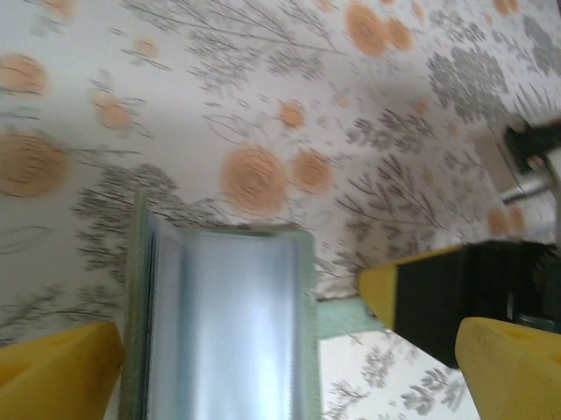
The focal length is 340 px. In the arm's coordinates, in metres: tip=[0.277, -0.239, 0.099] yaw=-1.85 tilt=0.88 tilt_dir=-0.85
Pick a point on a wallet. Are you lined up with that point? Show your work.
Wallet: pixel (280, 377)
Where the gripper would land if it went straight down: (204, 322)
Error right in the picture ≈ 0.042 m
Error up in the picture ≈ -0.030 m
Picture right, in the arm's axes = (cos(yaw), sin(yaw)) = (cos(-1.85), sin(-1.85)) = (-0.276, -0.961)
Picture up, in the arm's axes = (-sin(yaw), cos(yaw)) = (0.961, -0.276)
Move = error right · picture right + error up · picture up = 0.042 · (-0.276, -0.961) + (-0.030) · (0.961, -0.276) = (-0.040, -0.032) m
Goal = tip + move = (0.277, -0.239) + (-0.040, -0.032) = (0.237, -0.271) m
Length of the move = √((-0.040)² + (-0.032)²) = 0.051 m
Lined up (within 0.02 m)? 0.051 ≥ 0.02, so no
